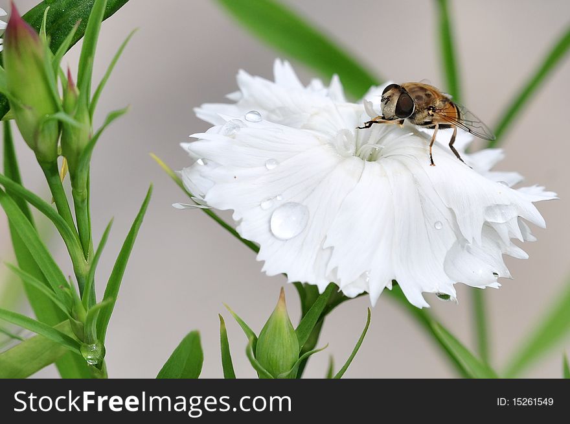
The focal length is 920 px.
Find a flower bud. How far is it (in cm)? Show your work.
Position in the image: (74, 131)
Endpoints: (70, 72), (72, 182)
Apparent size = √((72 − 70)² + (182 − 72)²) = 110 px
Real size ≈ 1.1 cm
Depth = focal length × real size / apparent size = 920 × 1.1 / 110 = 9.2 cm
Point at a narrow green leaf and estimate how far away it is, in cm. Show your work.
Position in the image: (119, 271)
Endpoints: (98, 338), (151, 185)
Apparent size = √((151 − 98)² + (338 − 185)²) = 162 px
Real size ≈ 1.7 cm
Depth = focal length × real size / apparent size = 920 × 1.7 / 162 = 9.7 cm
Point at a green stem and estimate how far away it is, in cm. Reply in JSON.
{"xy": [57, 191], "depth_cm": 9.2}
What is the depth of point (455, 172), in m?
0.107
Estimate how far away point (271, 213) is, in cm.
9.9
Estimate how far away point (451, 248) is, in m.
0.103
